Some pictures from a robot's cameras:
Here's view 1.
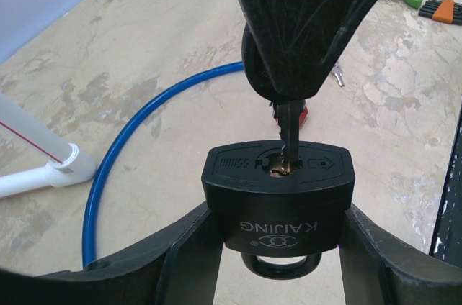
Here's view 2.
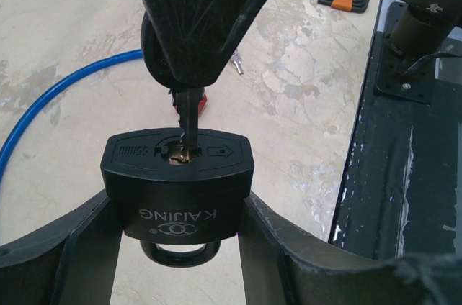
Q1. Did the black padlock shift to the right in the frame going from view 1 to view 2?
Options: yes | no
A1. no

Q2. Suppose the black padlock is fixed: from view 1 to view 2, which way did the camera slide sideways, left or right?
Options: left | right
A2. right

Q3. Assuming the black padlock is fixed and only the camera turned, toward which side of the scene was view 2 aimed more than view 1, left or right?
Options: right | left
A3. right

